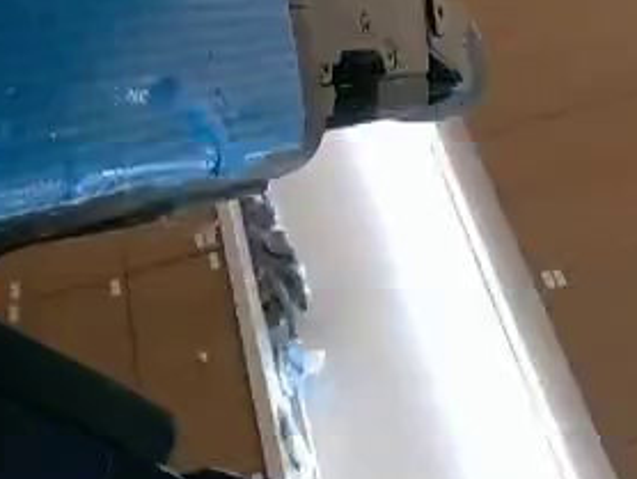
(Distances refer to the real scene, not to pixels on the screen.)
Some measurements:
Measure the point at (418,390) to the point at (273,356), straight line. Roughly is fine. Don't use digits.
forty-one centimetres

So how far away from us is the point at (541,234) in this picture? Roughly is fine. Don't use digits.
two hundred twenty-two centimetres

What's the camera's distance to the point at (464,383)? Roughly is fine. Don't use digits.
two hundred thirty-five centimetres

